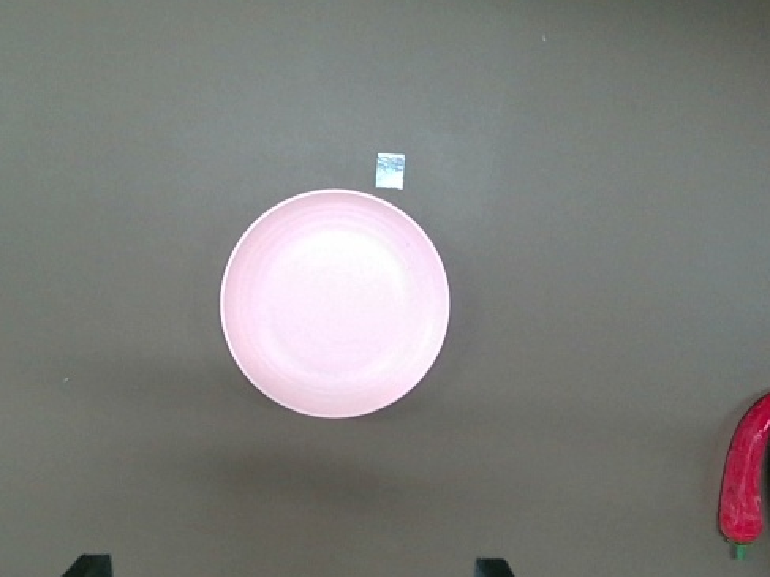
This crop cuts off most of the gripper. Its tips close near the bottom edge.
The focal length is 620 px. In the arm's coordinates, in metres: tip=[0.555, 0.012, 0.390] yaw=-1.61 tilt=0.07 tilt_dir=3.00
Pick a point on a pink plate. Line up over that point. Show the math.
Pink plate: pixel (334, 302)
Spot straight below the gripper: (325, 341)
Offset right in the image ≈ 0.008 m
Offset up in the image ≈ 0.034 m
Image right, in the arm's axes = (cos(yaw), sin(yaw)) = (cos(-1.61), sin(-1.61)) = (-0.039, -0.999)
Image up, in the arm's axes = (-sin(yaw), cos(yaw)) = (0.999, -0.039)
Move = offset right × image right + offset up × image up = 0.008 × (-0.039, -0.999) + 0.034 × (0.999, -0.039) = (0.034, -0.009) m
New position = tip + move = (0.555, 0.012) + (0.034, -0.009) = (0.589, 0.003) m
Distance to move = √(0.034² + (-0.009)²) = 0.035 m
Lined up to begin with (within 0.02 m)? 0.035 ≥ 0.02, so no
